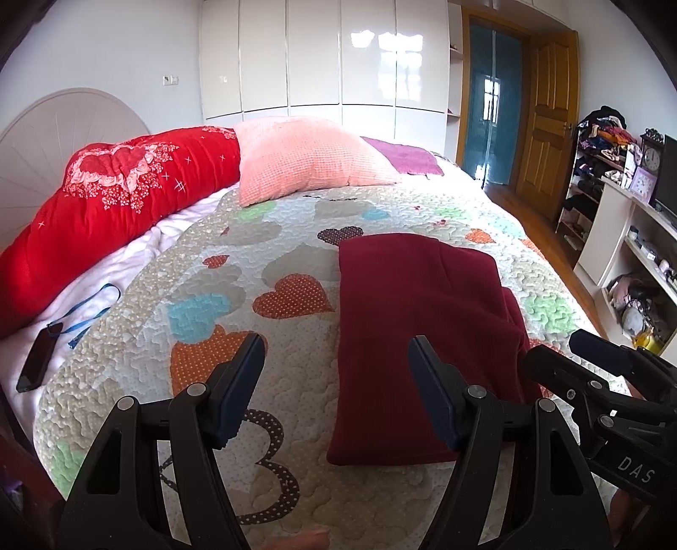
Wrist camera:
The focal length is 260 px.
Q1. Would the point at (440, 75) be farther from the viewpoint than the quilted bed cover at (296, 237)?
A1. yes

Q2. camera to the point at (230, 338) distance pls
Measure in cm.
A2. 26.2 cm

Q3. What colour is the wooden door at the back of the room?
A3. Brown

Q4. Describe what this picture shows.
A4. A hand-held gripper's black jaws are held over a bed in a bedroom, with a folded cloth lying on the patterned quilt.

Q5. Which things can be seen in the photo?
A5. Bed, quilt, folded cloth, pillows, phone, wardrobe, door, shelves, gripper

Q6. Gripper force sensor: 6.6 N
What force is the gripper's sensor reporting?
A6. The gripper's force sensor reads 6.6 N.

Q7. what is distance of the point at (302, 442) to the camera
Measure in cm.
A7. 17.5 cm

